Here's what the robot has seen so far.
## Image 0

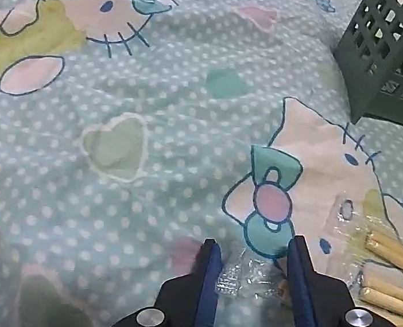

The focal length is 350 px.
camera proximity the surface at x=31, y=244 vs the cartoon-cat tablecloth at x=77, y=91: the surface at x=31, y=244
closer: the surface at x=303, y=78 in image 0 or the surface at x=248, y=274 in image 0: the surface at x=248, y=274 in image 0
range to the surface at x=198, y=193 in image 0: 130mm
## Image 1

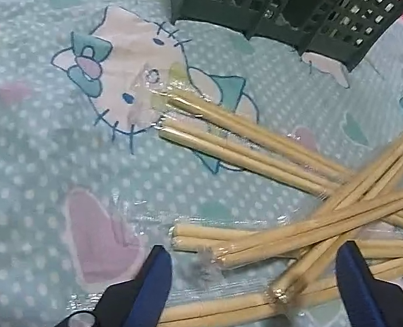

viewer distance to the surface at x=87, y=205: 130mm
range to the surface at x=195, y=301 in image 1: 125mm
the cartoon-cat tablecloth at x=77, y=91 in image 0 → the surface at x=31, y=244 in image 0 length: 70mm
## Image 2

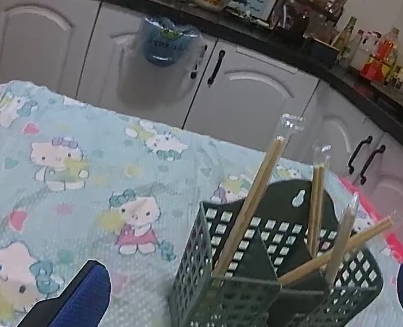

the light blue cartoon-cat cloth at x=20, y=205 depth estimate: 370mm
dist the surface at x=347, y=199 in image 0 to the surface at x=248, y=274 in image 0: 60mm
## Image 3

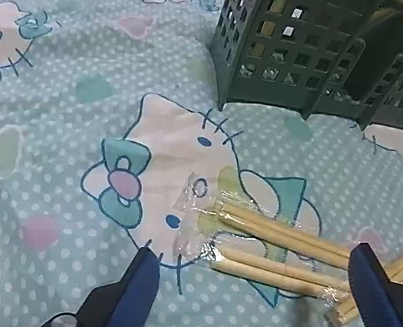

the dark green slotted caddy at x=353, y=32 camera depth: 172mm
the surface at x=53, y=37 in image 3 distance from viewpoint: 205mm
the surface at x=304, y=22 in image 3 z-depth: 168mm
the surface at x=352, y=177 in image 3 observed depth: 196mm
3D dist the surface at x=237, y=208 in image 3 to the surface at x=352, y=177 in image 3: 81mm
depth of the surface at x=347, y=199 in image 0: 145mm
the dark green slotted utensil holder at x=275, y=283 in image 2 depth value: 259mm
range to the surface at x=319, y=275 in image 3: 149mm
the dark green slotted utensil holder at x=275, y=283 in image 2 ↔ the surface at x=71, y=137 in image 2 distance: 396mm
